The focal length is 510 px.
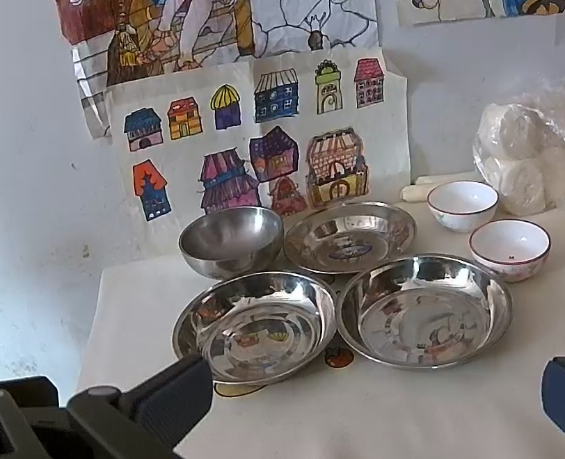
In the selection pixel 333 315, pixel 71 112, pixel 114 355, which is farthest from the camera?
pixel 71 112

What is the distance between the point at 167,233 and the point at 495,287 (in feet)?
1.41

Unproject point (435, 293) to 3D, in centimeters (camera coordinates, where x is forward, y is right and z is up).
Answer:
(49.3, 15.3, -6.6)

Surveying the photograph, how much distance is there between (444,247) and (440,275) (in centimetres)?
8.5

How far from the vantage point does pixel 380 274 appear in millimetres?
512

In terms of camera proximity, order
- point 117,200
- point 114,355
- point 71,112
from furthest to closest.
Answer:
point 117,200 → point 71,112 → point 114,355

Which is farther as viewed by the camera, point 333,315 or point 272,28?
point 272,28

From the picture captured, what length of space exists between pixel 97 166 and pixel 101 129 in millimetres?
50

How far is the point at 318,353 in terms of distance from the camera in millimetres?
437

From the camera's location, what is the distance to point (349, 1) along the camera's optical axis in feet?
1.83

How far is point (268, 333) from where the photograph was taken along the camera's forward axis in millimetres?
499

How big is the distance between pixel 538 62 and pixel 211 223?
0.49 metres

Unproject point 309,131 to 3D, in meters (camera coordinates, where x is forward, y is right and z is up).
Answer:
(0.635, 0.032, 0.124)

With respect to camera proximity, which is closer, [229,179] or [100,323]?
[100,323]

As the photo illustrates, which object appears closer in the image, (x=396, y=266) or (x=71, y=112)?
(x=396, y=266)

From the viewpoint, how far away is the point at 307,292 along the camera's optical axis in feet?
1.69

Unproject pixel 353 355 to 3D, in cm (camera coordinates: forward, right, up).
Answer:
(45.6, 6.4, -11.7)

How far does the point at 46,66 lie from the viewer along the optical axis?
1.806ft

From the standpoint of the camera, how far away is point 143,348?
530 mm

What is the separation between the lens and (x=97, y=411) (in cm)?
8.1

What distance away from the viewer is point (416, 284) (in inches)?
19.97

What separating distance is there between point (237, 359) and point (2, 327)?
47.8 cm

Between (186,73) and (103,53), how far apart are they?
107 mm
